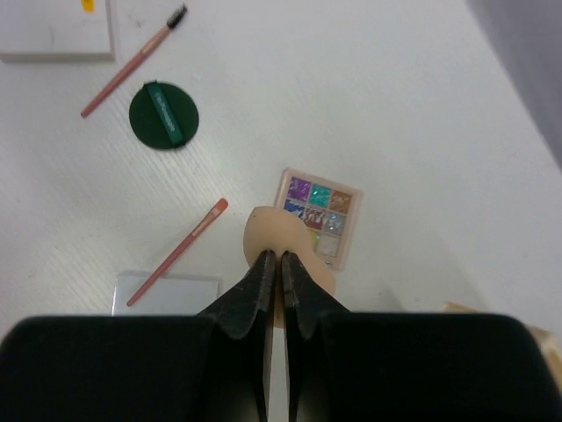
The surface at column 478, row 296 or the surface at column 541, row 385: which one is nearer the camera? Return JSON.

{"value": "surface at column 541, row 385"}

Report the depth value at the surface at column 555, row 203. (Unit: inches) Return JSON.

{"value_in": 14.1}

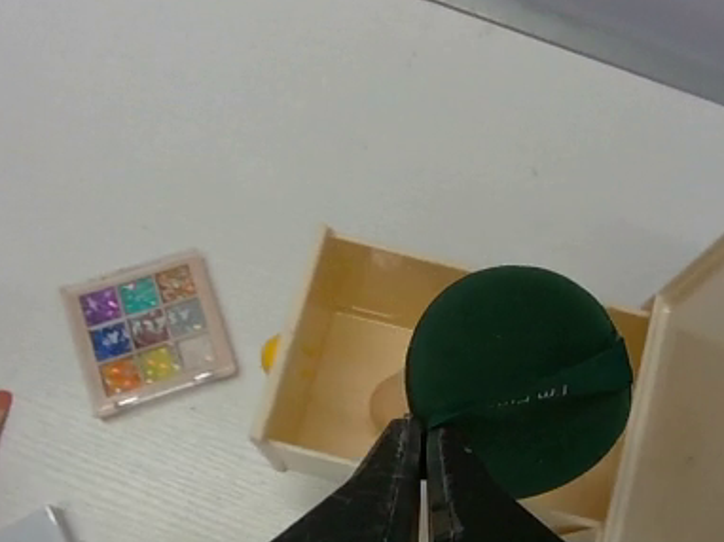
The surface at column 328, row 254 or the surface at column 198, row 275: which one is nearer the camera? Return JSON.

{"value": "surface at column 328, row 254"}

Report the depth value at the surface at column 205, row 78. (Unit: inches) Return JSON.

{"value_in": 17.7}

